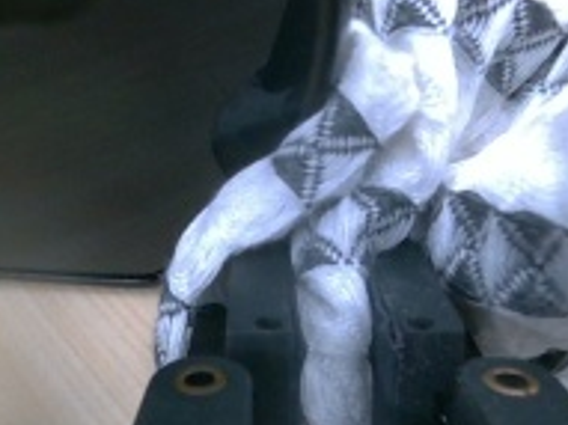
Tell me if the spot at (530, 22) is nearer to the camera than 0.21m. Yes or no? Yes.
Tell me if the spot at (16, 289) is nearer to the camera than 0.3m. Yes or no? Yes.
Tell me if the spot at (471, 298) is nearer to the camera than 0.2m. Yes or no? Yes.
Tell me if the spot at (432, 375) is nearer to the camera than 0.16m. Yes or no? Yes.
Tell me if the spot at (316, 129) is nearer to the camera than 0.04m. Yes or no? No.
